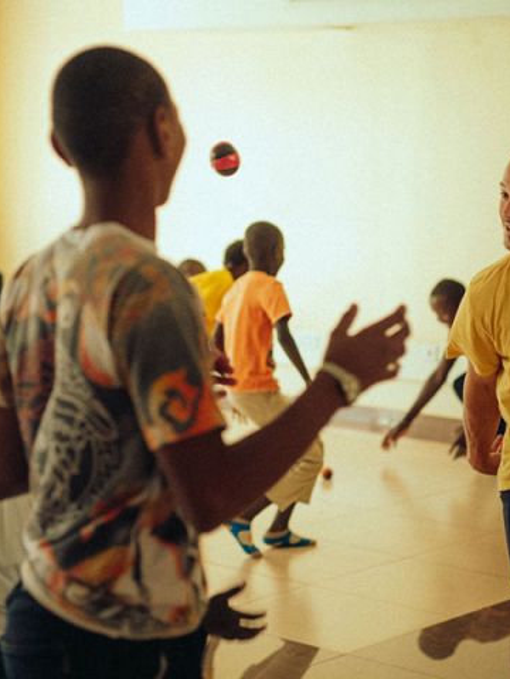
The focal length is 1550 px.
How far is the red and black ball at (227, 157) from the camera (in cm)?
871.1
